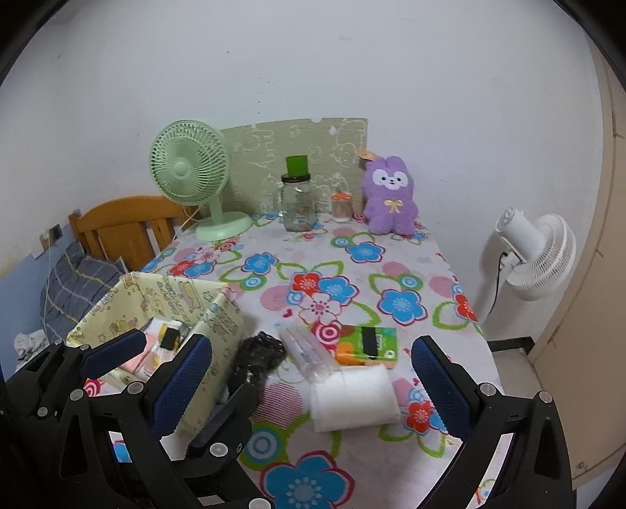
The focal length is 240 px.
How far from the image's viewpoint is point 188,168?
45.8cm

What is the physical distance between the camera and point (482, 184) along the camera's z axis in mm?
583

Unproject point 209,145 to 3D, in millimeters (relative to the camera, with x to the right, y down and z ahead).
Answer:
(-223, -268, 445)

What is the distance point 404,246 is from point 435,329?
9.93 inches

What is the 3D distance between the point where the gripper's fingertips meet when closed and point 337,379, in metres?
0.14

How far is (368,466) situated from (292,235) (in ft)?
1.70

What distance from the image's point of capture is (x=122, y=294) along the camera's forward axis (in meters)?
0.28

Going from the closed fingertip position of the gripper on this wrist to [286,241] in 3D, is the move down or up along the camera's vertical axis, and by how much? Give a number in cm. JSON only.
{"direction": "up", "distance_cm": 10.1}

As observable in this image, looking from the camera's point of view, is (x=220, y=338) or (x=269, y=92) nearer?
(x=220, y=338)

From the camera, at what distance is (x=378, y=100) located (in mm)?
519

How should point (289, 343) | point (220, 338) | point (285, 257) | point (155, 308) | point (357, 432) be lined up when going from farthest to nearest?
point (285, 257) → point (155, 308) → point (289, 343) → point (220, 338) → point (357, 432)

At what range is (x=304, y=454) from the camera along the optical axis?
18.6cm

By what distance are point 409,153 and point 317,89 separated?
31.2 centimetres

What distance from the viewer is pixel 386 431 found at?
0.654 ft

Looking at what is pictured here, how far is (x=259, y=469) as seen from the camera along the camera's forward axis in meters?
0.17

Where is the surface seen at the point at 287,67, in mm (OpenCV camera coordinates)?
(-65, -556, 493)

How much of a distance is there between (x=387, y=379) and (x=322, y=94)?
0.67 meters

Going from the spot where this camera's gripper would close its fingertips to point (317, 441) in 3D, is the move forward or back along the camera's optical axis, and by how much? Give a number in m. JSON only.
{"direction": "forward", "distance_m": 0.069}

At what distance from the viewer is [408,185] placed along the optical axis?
0.55 m

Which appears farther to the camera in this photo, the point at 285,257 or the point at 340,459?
the point at 285,257

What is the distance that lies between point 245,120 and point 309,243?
0.42 metres

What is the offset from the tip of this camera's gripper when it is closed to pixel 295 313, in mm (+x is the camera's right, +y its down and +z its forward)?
(-25, 32, 233)

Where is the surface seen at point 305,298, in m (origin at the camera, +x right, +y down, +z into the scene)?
(-0.009, 0.048, 0.392)

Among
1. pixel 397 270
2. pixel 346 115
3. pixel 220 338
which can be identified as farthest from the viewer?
pixel 346 115

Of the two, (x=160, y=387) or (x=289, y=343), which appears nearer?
(x=160, y=387)

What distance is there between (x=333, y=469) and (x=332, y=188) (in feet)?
2.19

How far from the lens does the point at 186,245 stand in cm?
60.1
